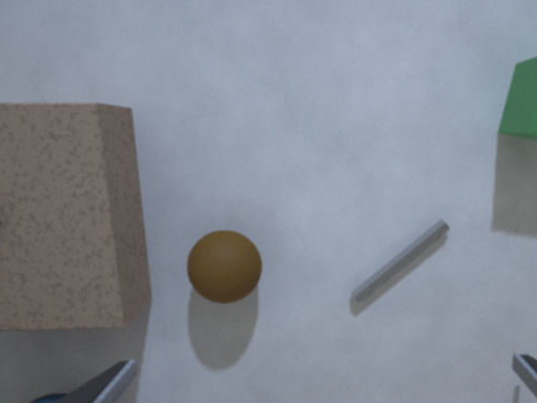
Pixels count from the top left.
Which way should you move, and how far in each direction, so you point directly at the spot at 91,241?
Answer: Left 118 mm; up 3 mm
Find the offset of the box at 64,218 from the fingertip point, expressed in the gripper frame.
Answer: Left 130 mm; up 15 mm; forward 131 mm
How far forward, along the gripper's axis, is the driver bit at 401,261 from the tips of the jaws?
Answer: About 179 mm
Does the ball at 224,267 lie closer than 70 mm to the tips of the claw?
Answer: Nope
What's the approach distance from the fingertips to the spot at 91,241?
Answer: About 131 mm
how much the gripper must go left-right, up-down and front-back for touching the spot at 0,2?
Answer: Left 174 mm; up 125 mm; forward 177 mm
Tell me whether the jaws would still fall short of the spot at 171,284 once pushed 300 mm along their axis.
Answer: Nope
